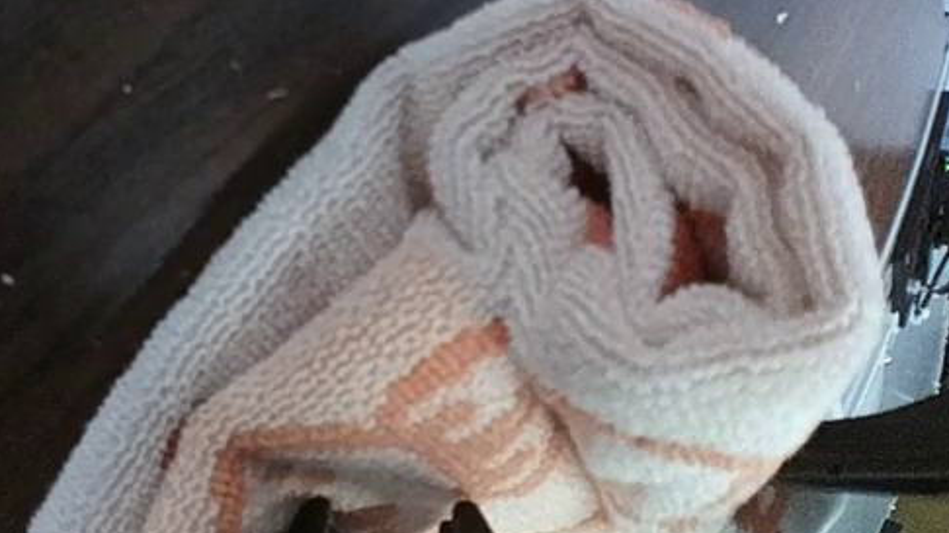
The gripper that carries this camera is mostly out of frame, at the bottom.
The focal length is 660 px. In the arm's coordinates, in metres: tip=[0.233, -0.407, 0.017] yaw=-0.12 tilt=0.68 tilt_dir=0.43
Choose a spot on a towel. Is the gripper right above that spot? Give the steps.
Towel: pixel (559, 287)
Spot straight below the gripper: (390, 530)
Gap right in the image ≈ 0.006 m
Gap up in the image ≈ 0.044 m
Image right, in the arm's axes = (cos(yaw), sin(yaw)) = (cos(-0.12), sin(-0.12)) = (0.993, -0.120)
Image up, in the arm's axes = (-sin(yaw), cos(yaw)) = (0.120, 0.993)
Move = gap right × image right + gap up × image up = 0.006 × (0.993, -0.120) + 0.044 × (0.120, 0.993) = (0.011, 0.043) m
Goal = tip + move = (0.233, -0.407) + (0.011, 0.043) = (0.244, -0.364) m
Length of the move = √(0.011² + 0.043²) = 0.044 m
Lined up (within 0.02 m)? 0.044 ≥ 0.02, so no
